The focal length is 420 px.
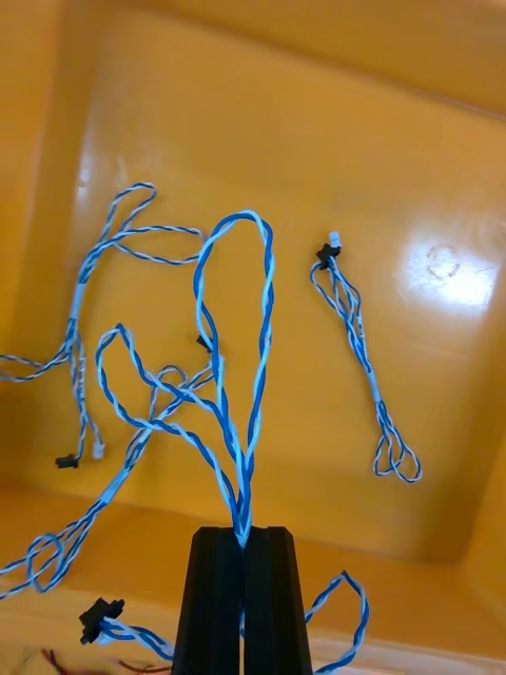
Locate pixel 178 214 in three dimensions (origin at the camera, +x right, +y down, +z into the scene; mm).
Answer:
(-35, -65, 221)

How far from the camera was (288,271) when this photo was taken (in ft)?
0.753

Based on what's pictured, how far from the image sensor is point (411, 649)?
0.658 feet

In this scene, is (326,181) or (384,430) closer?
(326,181)

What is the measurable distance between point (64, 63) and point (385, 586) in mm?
329

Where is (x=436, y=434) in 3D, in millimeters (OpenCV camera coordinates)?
(117, 59, 252)

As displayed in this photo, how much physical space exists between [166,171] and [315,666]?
0.257 metres

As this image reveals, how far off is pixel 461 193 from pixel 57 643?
0.303 meters

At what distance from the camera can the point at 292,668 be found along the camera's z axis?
7.0 centimetres

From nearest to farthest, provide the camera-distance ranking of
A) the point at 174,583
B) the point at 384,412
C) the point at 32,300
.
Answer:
the point at 174,583 < the point at 32,300 < the point at 384,412

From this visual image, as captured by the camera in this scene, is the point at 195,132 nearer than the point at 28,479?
Yes

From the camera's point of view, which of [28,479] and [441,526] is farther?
[441,526]

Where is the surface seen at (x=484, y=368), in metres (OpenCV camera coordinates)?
(0.144, 0.019, 0.247)

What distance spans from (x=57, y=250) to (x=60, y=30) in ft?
0.350

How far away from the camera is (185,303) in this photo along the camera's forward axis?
229 mm

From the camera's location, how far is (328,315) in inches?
9.24

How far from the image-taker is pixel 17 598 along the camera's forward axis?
0.181 metres

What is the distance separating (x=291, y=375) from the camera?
0.785 ft

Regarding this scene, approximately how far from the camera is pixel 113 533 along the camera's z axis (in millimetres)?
224

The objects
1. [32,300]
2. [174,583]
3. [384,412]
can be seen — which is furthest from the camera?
[384,412]

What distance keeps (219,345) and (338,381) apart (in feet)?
0.237

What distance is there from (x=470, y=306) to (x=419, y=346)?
3.8cm

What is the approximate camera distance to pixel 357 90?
0.217m
